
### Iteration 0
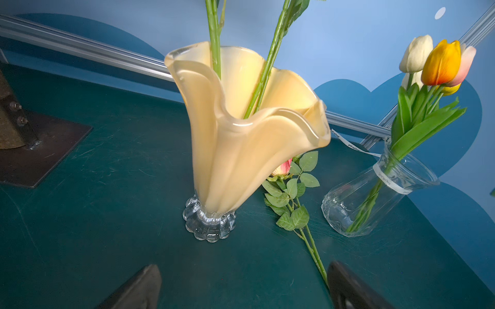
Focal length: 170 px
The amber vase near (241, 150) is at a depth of 13.6 centimeters.

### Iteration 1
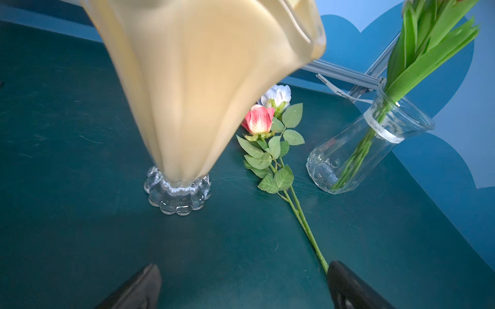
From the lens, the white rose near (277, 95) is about 37.7 centimeters away.
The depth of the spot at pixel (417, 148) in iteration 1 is 56.2 centimeters.
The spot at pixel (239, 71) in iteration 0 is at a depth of 18.5 centimeters.
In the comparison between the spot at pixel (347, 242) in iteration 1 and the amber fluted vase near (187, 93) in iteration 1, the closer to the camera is the amber fluted vase near (187, 93) in iteration 1.
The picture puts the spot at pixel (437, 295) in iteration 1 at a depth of 31.6 centimeters.
